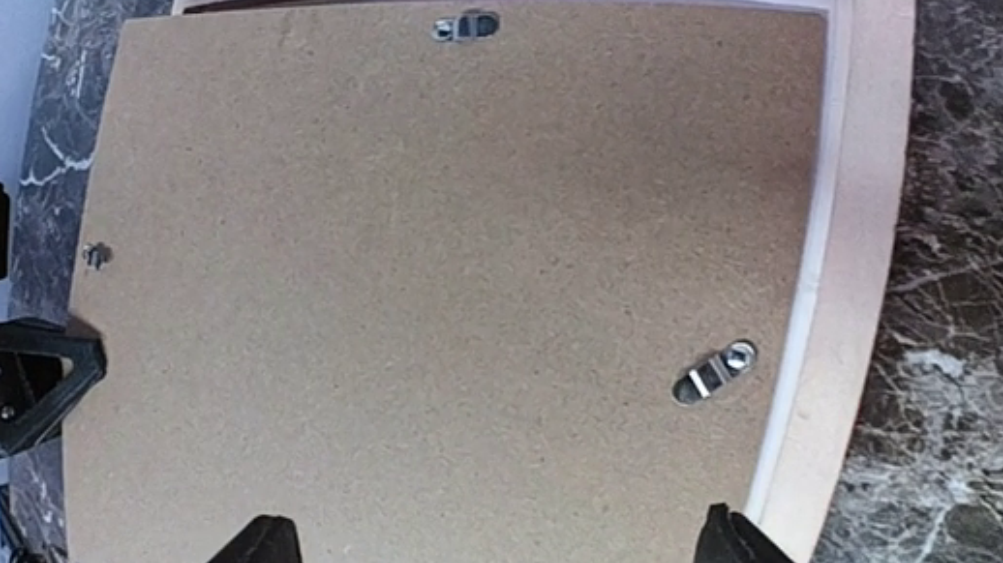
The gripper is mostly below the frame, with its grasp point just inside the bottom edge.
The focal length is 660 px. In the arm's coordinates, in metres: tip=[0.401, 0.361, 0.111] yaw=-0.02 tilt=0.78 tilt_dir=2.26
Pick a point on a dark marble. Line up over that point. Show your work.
Dark marble: at (980, 534)
Where the gripper would land: (670, 447)
Gap right in the picture ≈ 0.085 m
Gap up in the picture ≈ -0.026 m
Picture right, in the arm's axes = (cos(yaw), sin(yaw)) = (cos(-0.02), sin(-0.02)) = (1.000, -0.020)
Picture up, in the arm's axes = (-sin(yaw), cos(yaw)) = (0.020, 1.000)
Move = gap right * picture right + gap up * picture up = 0.085 * (1.000, -0.020) + (-0.026) * (0.020, 1.000) = (0.084, -0.028) m
Goal = tip + move = (0.401, 0.361) + (0.084, -0.028) = (0.485, 0.333) m
Distance to move = sqrt(0.084^2 + (-0.028)^2) = 0.089 m
Lined up before the move (within 0.02 m)? 0.089 >= 0.02, so no
